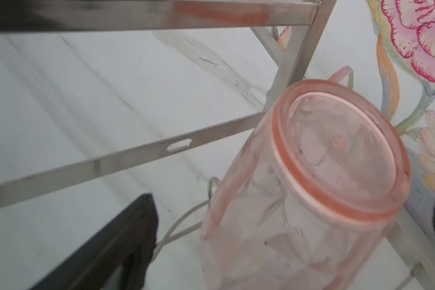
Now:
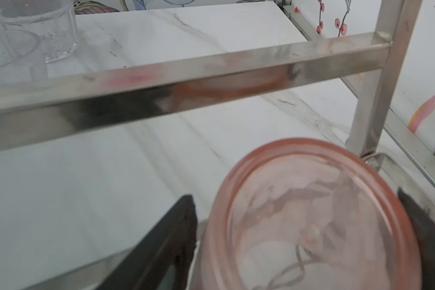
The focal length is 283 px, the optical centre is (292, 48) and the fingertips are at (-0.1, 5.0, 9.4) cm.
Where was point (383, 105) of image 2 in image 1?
[301, 71]
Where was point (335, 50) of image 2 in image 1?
[268, 0]
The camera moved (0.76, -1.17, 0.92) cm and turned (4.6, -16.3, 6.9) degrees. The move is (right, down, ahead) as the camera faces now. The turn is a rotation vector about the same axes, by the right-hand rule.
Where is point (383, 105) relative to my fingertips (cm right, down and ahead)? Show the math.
Same point in image 1: (301, 71)
Lens distortion: small, but non-square pixels can throw off triangulation
Estimated depth ≈ 14.1 cm
Right of the camera ≈ 4.6 cm
Down from the camera ≈ 2.7 cm
From the fingertips = (right, down, depth) - fingertips = (4.6, 2.7, 14.1) - (-0.1, 5.0, 9.4) = (4.7, -2.3, 4.7) cm
Between the fingers? no
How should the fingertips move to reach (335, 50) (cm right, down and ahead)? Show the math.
Same point in image 1: (268, 0)
Lens distortion: small, but non-square pixels can throw off triangulation
Estimated depth ≈ 11.3 cm
Right of the camera = (x - centre x) × depth / focal length = (335 - 292) × 11.3 / 283 = 1.7 cm
Down from the camera = (y - centre y) × depth / focal length = (50 - 48) × 11.3 / 283 = 0.1 cm
From the fingertips = (right, down, depth) - fingertips = (1.7, 0.1, 11.3) - (-0.1, 5.0, 9.4) = (1.8, -4.9, 1.9) cm
Between the fingers? no
